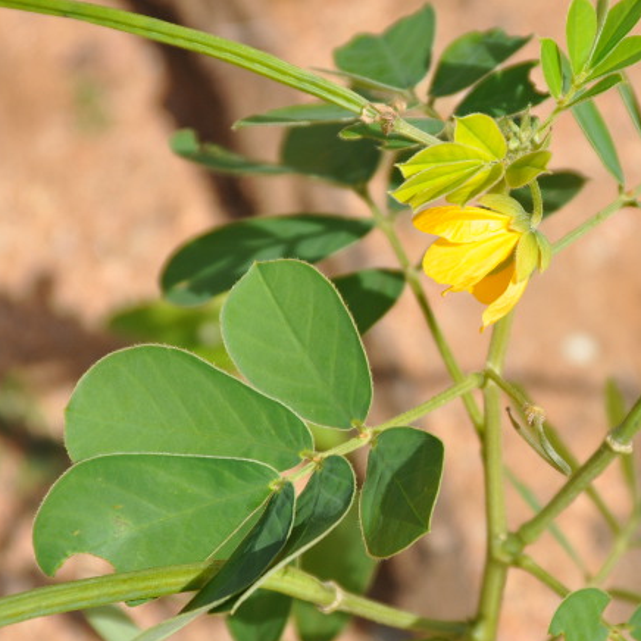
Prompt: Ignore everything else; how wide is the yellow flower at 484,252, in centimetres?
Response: roughly 1.9 centimetres

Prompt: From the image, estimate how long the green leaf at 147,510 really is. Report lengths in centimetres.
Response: roughly 4.0 centimetres

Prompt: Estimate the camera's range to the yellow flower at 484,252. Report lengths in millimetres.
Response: roughly 259 millimetres

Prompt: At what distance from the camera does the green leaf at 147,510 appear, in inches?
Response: roughly 10.8 inches

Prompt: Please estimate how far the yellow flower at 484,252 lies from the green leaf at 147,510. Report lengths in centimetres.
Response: roughly 6.9 centimetres

